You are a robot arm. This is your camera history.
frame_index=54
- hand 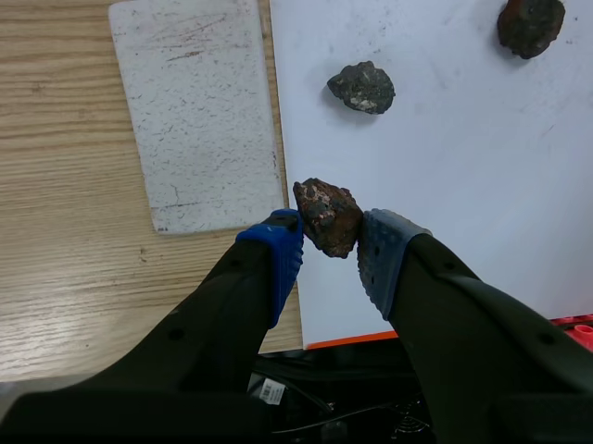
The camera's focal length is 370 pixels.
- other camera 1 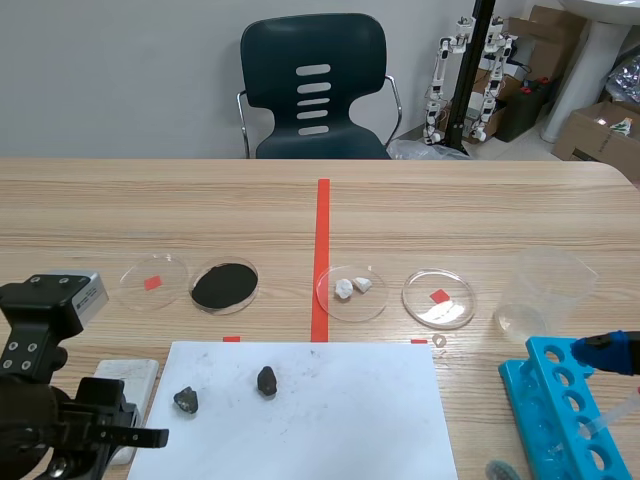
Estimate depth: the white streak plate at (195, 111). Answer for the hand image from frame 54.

Estimated at 157 mm.

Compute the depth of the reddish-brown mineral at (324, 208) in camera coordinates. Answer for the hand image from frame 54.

Looks like 129 mm.

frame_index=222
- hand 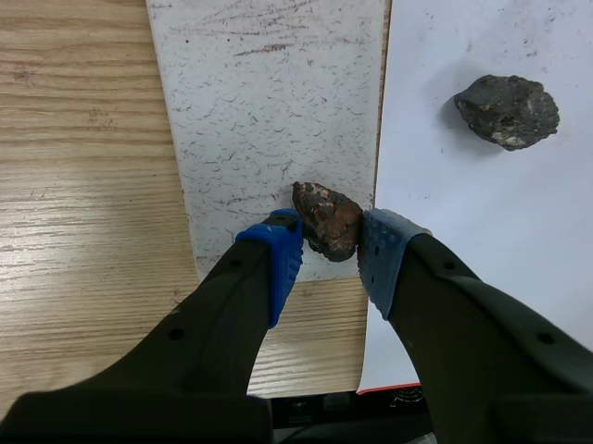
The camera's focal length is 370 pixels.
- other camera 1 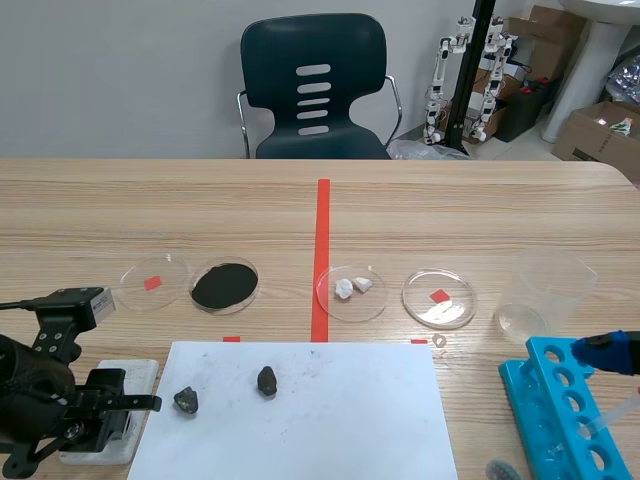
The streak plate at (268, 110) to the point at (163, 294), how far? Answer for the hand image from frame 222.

Just about 83 mm.

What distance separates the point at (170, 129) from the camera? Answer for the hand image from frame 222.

The depth is 115 mm.

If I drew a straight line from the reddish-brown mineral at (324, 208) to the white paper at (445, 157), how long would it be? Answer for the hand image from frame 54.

That's roughly 87 mm.

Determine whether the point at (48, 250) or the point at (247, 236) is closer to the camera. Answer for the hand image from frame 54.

Going with the point at (247, 236).

